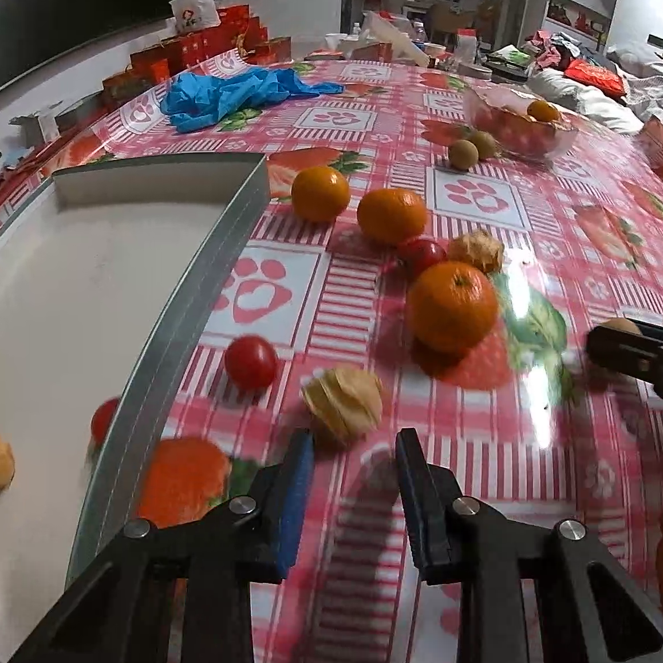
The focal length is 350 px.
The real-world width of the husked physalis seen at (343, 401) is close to 3 cm.
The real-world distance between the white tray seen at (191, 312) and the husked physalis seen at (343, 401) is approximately 7 cm.
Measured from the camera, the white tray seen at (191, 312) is 13 cm away.
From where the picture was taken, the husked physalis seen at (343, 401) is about 12 cm away.
